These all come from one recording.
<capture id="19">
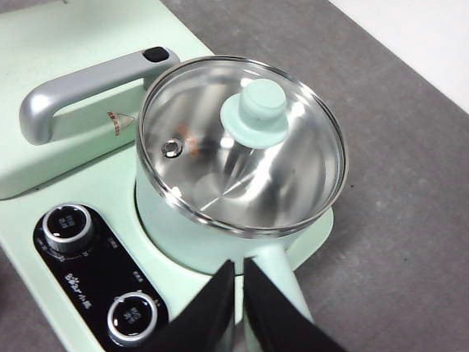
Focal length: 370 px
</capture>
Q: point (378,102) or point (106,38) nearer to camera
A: Point (106,38).
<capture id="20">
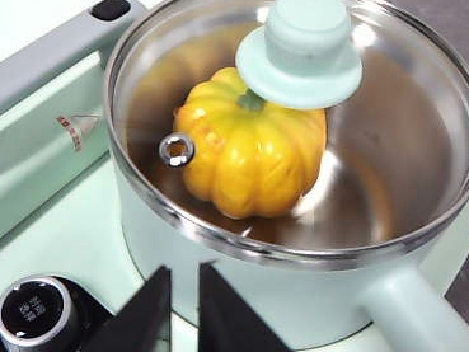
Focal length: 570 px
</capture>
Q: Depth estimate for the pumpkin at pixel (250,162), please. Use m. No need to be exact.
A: About 0.28 metres.
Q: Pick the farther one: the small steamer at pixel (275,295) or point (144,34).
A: Point (144,34).
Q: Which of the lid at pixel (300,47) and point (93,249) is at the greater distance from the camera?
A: Point (93,249).
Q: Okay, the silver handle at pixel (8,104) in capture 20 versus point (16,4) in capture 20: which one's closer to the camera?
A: The silver handle at pixel (8,104) in capture 20.
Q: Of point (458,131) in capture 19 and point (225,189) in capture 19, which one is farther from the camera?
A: Point (458,131) in capture 19.
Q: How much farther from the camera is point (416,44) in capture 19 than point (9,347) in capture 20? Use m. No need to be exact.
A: 0.37 metres.
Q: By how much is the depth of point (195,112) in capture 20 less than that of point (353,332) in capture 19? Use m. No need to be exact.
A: 0.07 metres.
